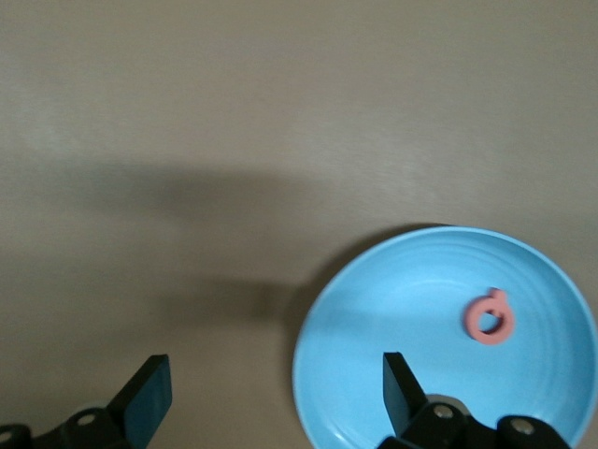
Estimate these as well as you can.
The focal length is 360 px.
The off-center distance of the blue plate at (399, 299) from the gripper centerline is 7.9 cm right.
The photo places the blue plate at a depth of 24.7 cm.
